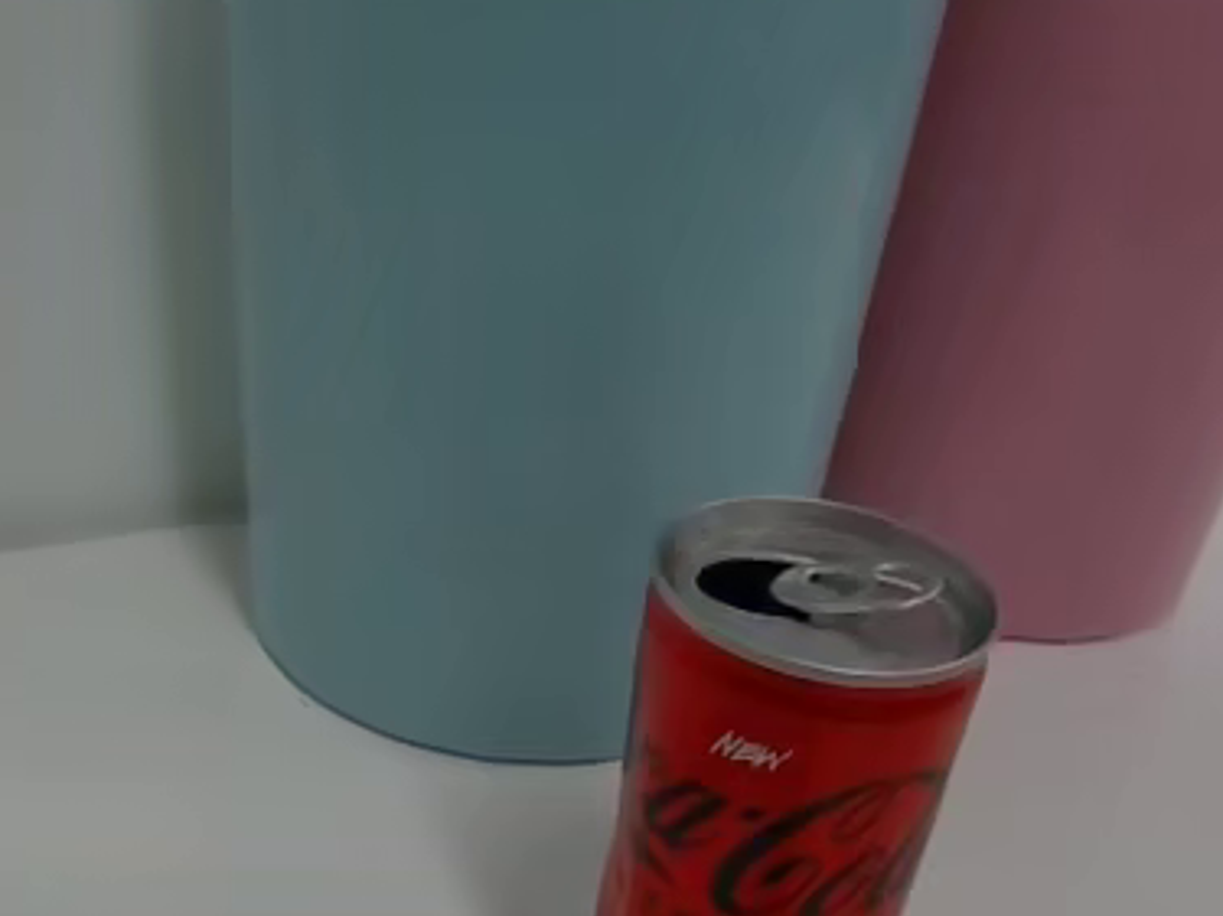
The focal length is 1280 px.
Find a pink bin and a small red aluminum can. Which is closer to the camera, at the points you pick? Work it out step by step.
Pink bin: pixel (1165, 174), depth ≈ 31.4 cm
Small red aluminum can: pixel (784, 829), depth ≈ 18.5 cm
Depths: 18.5 < 31.4
Closer: small red aluminum can
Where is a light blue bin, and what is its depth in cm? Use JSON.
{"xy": [578, 141], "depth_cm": 23.6}
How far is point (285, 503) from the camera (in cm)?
30.5
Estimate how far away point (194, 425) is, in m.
0.383
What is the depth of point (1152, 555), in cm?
38.5
